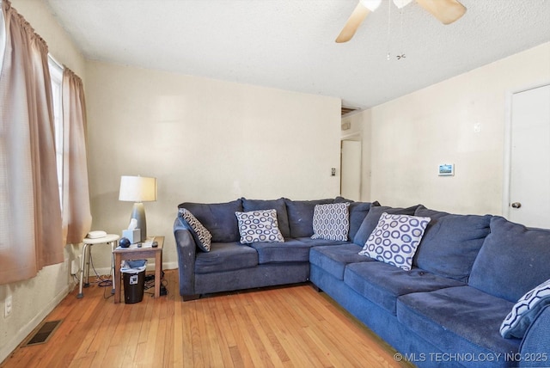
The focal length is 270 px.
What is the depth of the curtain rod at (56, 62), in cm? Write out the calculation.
Edges: (47, 54), (64, 68)
Physical span ≈ 19.4 cm
Apparent span = √((64 - 47)² + (68 - 54)²) = 22 px
Distance = focal length · physical span / apparent span = 270 · 19.4 / 22 = 238.1 cm
